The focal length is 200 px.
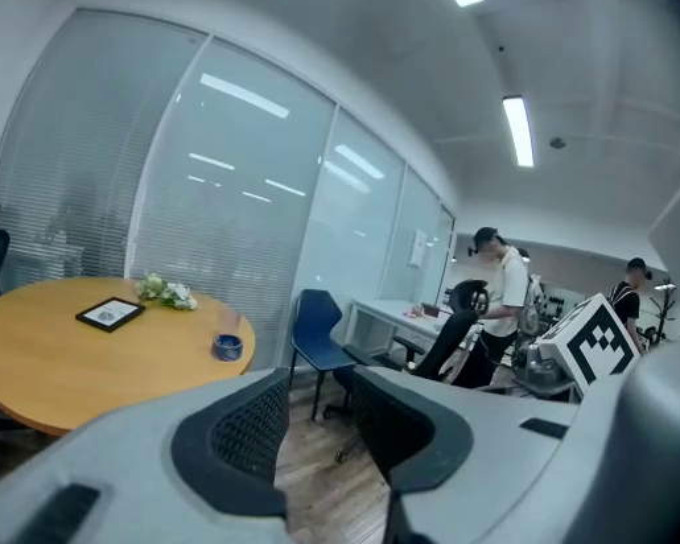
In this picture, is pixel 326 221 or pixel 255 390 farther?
pixel 326 221

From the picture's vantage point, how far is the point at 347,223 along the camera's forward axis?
1.718 metres

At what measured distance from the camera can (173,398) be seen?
0.055m

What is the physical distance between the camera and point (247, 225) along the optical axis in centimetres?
116.7

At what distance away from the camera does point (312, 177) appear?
1.411 m

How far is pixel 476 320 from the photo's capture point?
81.0 centimetres

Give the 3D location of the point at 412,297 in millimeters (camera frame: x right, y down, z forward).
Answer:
(1028, 362, 2776)

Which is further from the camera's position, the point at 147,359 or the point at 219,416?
the point at 147,359

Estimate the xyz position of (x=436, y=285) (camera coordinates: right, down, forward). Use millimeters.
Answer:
(1680, 241, 3365)

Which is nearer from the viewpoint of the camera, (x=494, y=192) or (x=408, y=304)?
(x=408, y=304)

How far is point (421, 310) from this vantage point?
174.1 centimetres

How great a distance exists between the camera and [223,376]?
0.405 m

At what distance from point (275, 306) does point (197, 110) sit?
1414 millimetres

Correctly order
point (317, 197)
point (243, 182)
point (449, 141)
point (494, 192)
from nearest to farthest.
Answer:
1. point (243, 182)
2. point (317, 197)
3. point (449, 141)
4. point (494, 192)

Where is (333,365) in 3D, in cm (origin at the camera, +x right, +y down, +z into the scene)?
(-3.3, 60.3, 122.5)

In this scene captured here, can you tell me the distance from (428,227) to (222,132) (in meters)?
2.699

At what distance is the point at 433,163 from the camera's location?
2.621 m

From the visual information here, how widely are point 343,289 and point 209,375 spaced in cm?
147.0

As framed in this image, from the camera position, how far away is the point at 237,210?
1.106m

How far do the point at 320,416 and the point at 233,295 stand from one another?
1022mm

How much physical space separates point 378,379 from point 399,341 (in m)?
1.437

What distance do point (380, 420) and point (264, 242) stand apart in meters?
1.329

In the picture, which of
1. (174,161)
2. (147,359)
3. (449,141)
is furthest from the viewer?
(449,141)
